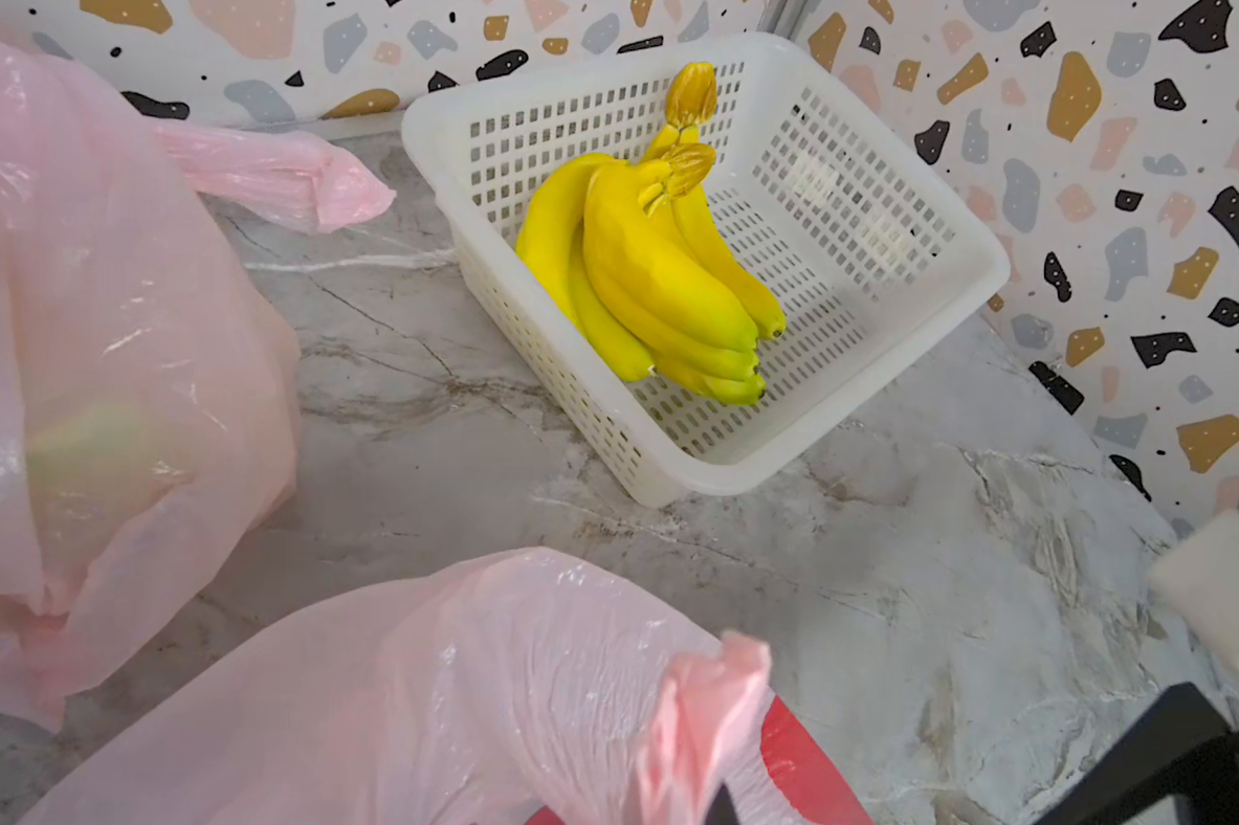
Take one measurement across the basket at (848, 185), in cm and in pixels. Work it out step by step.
Actual size ≈ 26.5 cm
Edges: (574, 61), (847, 415)
Size in the image = √((847 − 574)² + (415 − 61)²) = 447 px
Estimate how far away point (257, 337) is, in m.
0.267
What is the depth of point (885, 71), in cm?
68.5
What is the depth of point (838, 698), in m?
0.398
